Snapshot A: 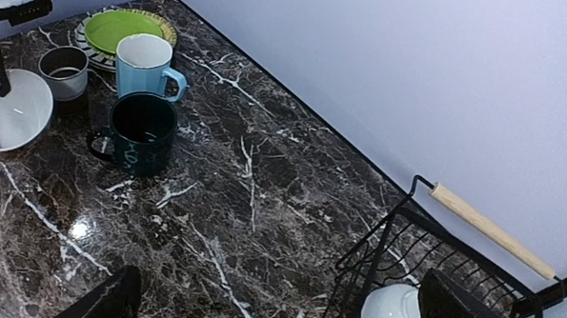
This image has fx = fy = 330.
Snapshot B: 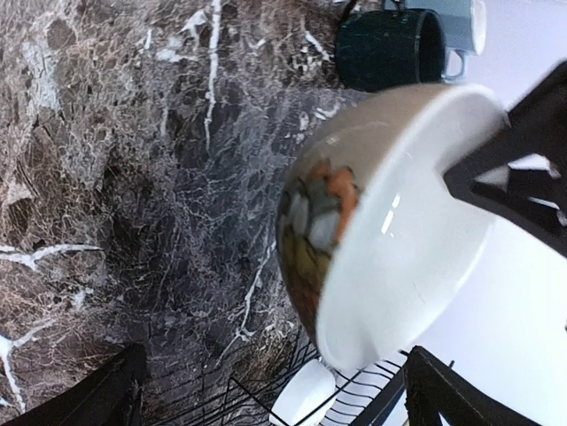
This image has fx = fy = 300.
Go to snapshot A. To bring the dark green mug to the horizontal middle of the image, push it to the right.
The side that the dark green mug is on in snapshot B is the right.
